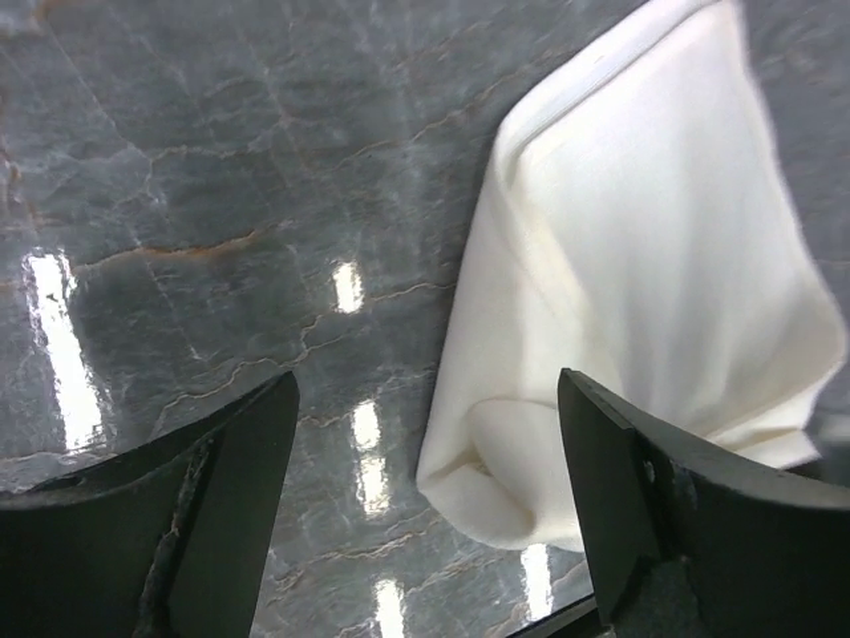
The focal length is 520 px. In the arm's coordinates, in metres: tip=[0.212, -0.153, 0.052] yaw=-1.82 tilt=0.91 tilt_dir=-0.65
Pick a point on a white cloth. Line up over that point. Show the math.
White cloth: at (635, 258)
Spot straight below the gripper: (375, 366)
Error right in the picture ≈ 0.124 m
Error up in the picture ≈ 0.042 m
Picture right, in the arm's axes = (cos(yaw), sin(yaw)) = (cos(-1.82), sin(-1.82)) = (-0.247, -0.969)
Picture up, in the arm's axes = (-sin(yaw), cos(yaw)) = (0.969, -0.247)
Move = error right × picture right + error up × picture up = 0.124 × (-0.247, -0.969) + 0.042 × (0.969, -0.247) = (0.010, -0.131) m
Goal = tip + move = (0.212, -0.153) + (0.010, -0.131) = (0.222, -0.284) m
Length of the move = √(0.010² + (-0.131)²) = 0.131 m
Lined up before moving (within 0.02 m)? 0.131 ≥ 0.02, so no
